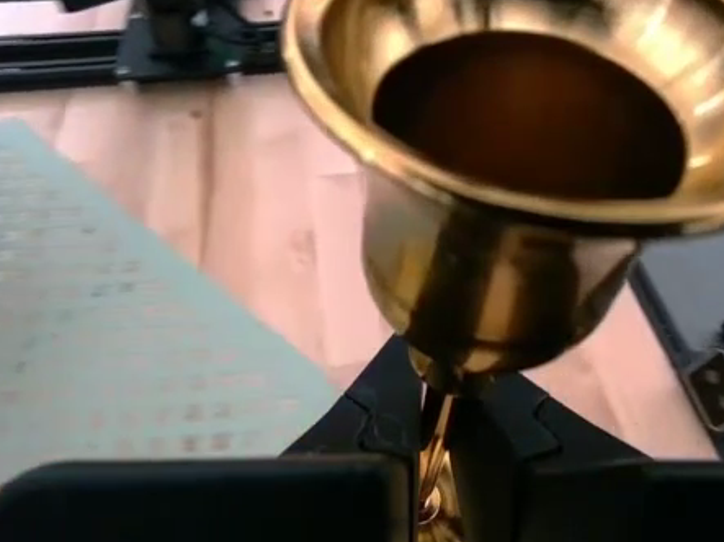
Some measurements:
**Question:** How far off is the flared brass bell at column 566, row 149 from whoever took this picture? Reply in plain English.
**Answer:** Roughly 82 millimetres from the viewpoint.

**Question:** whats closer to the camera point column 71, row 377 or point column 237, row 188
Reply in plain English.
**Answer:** Point column 71, row 377, I think.

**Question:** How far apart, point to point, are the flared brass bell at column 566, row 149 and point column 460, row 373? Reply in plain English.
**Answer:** They're about 39 millimetres apart.

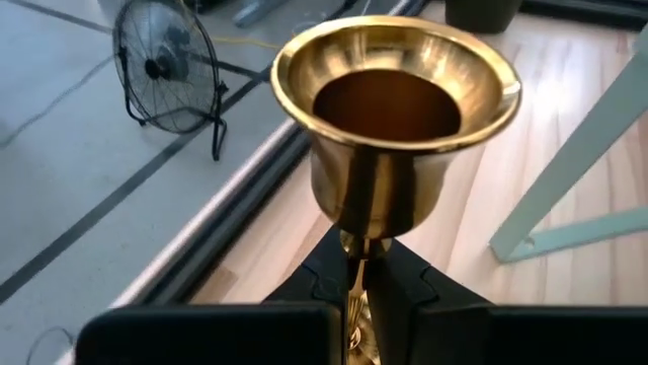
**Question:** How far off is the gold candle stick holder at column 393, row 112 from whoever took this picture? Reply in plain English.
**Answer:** Roughly 86 millimetres from the viewpoint.

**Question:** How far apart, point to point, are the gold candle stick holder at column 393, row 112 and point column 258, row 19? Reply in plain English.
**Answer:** They're about 2675 millimetres apart.

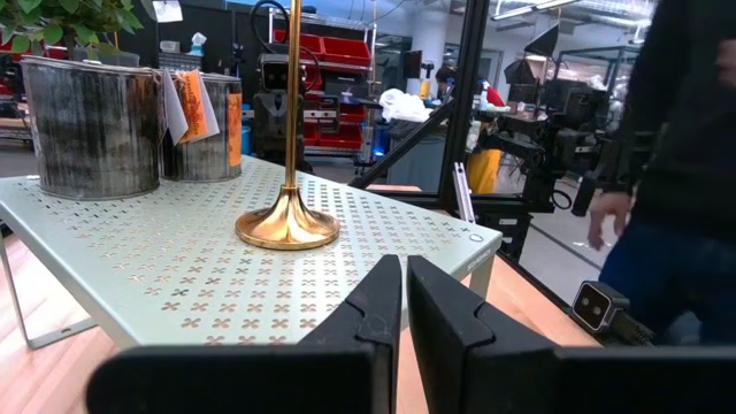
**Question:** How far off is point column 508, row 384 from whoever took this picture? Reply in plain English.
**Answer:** Roughly 45 millimetres from the viewpoint.

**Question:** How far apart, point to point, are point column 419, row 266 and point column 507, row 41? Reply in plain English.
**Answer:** They're about 5671 millimetres apart.

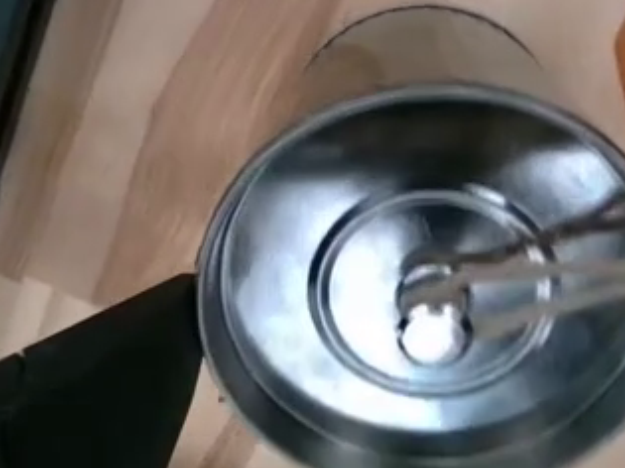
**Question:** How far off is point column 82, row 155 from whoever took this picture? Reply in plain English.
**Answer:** Roughly 196 millimetres from the viewpoint.

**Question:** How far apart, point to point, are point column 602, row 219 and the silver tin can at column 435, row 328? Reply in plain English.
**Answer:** They're about 27 millimetres apart.

